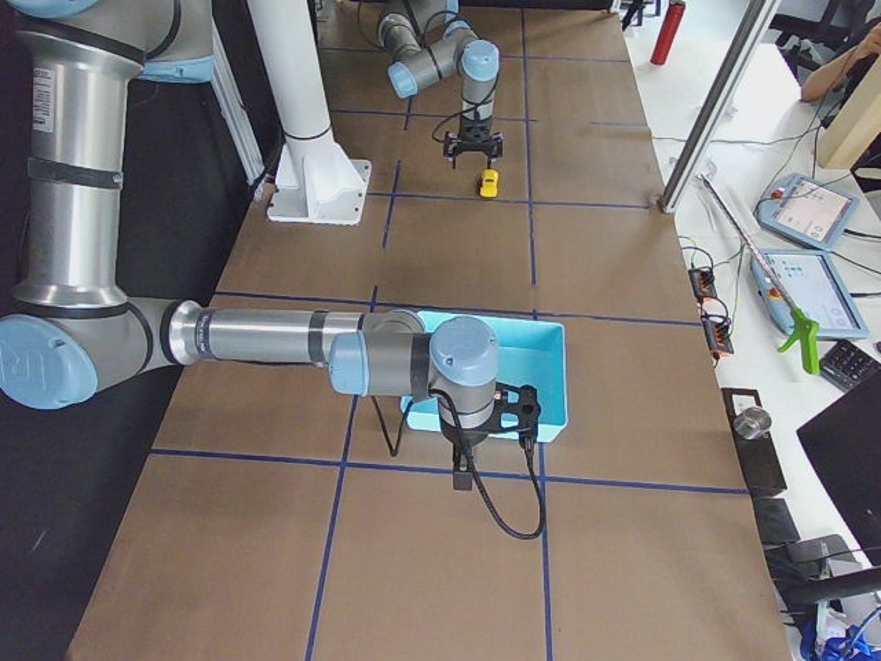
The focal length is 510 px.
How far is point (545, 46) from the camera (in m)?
1.971
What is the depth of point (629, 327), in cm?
121.7
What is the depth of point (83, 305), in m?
0.579
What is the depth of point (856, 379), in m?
1.236
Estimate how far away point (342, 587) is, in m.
0.897
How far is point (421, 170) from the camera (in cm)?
155.1
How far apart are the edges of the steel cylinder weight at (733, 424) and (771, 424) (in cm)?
9.0
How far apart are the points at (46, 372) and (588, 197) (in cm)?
133.3
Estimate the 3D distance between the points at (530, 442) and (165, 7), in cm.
68.0
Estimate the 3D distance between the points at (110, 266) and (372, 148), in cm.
112.2
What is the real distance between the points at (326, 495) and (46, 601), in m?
0.518
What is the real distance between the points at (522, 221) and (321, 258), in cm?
55.9
